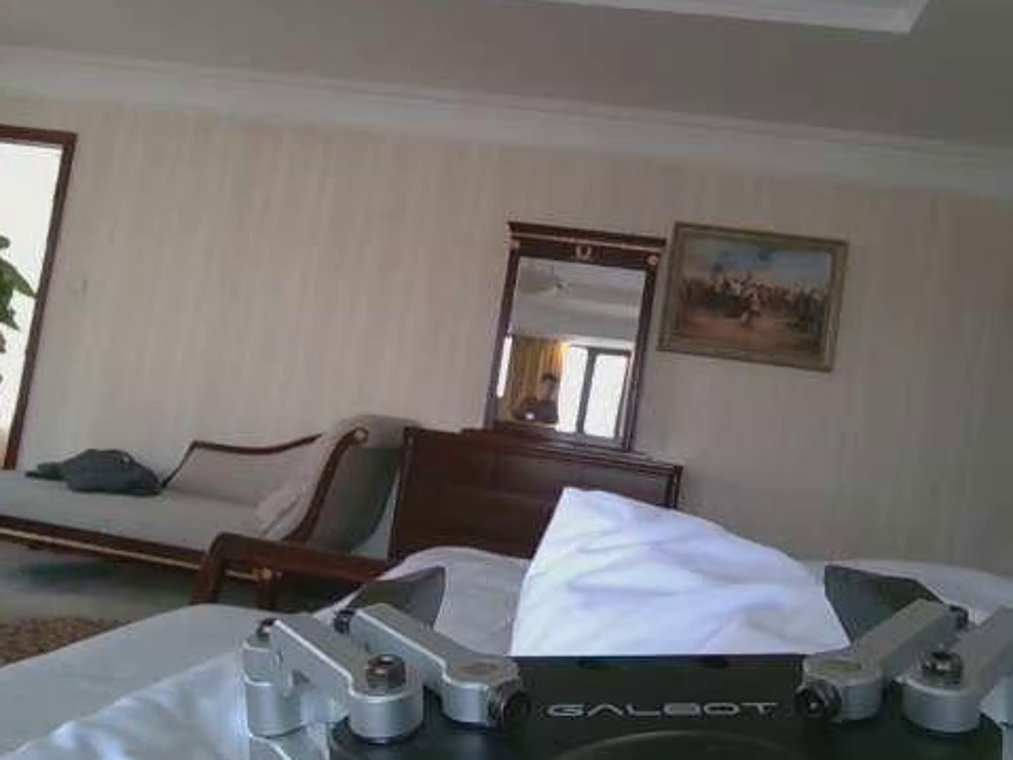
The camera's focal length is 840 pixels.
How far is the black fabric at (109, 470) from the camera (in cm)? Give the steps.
True size ≈ 52.7 cm
Opposite edges: (35, 467), (153, 473)
Size in pixels = √((153 − 35)² + (473 − 467)²) = 118 px
Depth = focal length × true size / size in pixels = 840 × 52.7 / 118 = 375.2 cm
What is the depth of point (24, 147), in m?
4.206
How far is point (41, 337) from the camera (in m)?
4.092
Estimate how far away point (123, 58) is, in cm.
409.4
